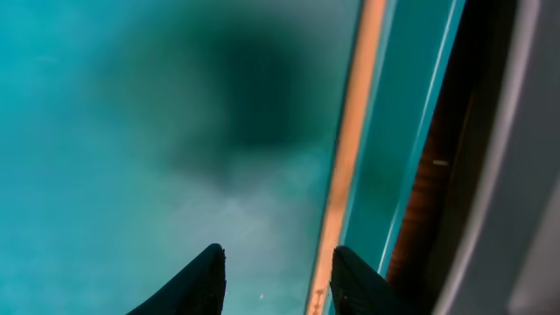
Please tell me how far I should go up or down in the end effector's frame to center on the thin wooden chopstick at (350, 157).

2.4 centimetres up

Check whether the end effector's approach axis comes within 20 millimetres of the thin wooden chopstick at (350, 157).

no

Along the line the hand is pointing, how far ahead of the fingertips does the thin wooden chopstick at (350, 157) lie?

approximately 3.0 centimetres

